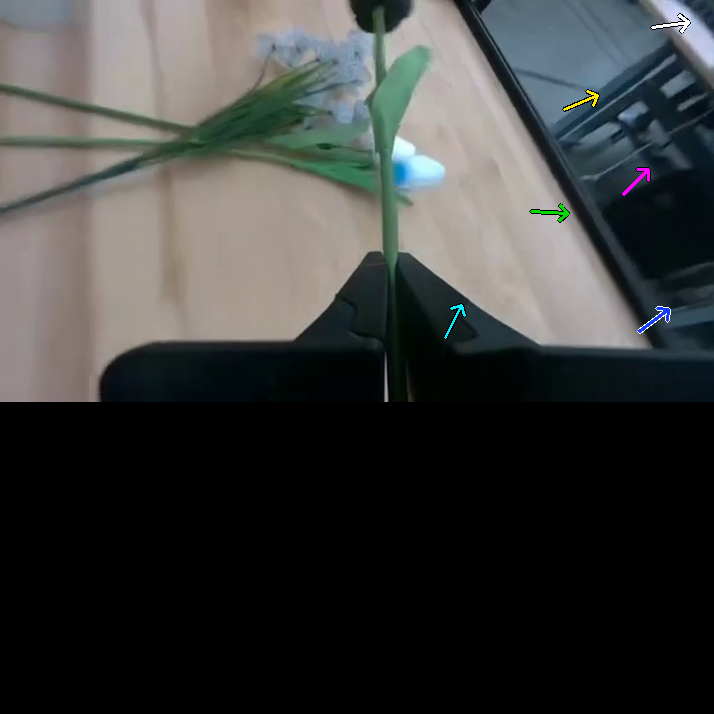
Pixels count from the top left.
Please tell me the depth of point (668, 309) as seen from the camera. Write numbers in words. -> Seven feet.
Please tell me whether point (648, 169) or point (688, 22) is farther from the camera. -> Point (648, 169).
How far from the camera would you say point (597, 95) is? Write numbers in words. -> Seven feet.
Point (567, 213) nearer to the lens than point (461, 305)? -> Nope.
